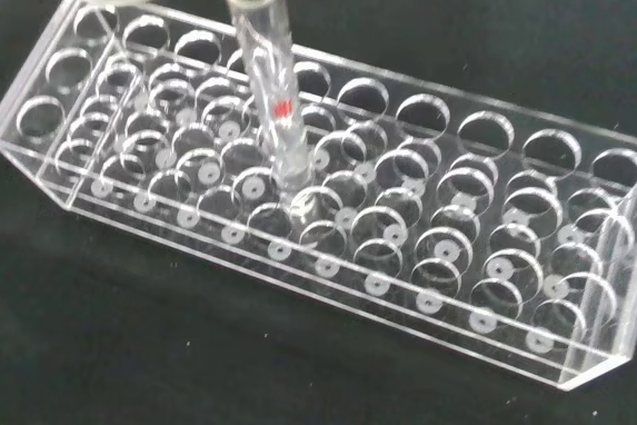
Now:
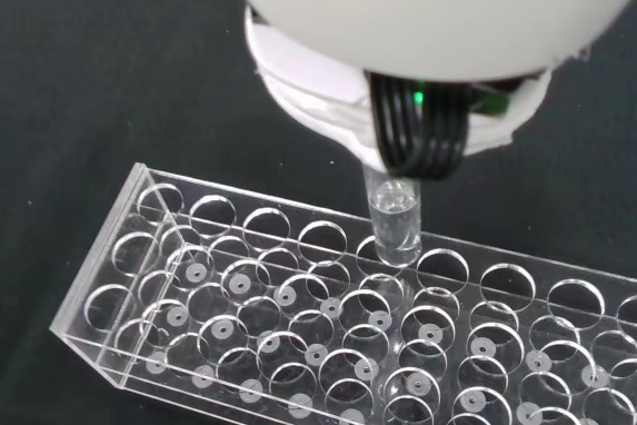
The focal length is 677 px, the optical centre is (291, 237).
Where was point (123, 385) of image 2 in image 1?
[70, 205]
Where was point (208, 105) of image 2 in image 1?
out of view
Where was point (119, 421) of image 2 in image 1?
[65, 235]
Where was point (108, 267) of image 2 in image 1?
[41, 82]
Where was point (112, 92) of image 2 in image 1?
out of view
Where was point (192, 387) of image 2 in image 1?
[134, 209]
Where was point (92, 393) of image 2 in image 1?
[41, 209]
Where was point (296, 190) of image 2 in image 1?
hidden
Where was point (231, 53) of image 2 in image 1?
out of view
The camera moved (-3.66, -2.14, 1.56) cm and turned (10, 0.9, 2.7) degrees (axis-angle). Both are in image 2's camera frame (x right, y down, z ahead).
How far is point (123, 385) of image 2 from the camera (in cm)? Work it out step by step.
Match in image 1: (70, 205)
Lens distortion: small
Corrected for the turn = (70, 205) rotated by (-10, -0.9, -2.7) degrees = (58, 335)
Shift in x = 58 - 123 = -65 px
Pixels from centre = 58 - 291 = -233 px
Depth = (focal length · move right - pixels from centre · move ahead) / shift = (677 · (-3.66) - (-233) · 1.56) / (-65) = (-2477.82 - (-363.48)) / (-65) = -2114.34 / (-65) = 32.5 cm
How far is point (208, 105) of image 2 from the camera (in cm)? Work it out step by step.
Match in image 1: out of view, so can't triangulate
Depth ≈ 39.9 cm
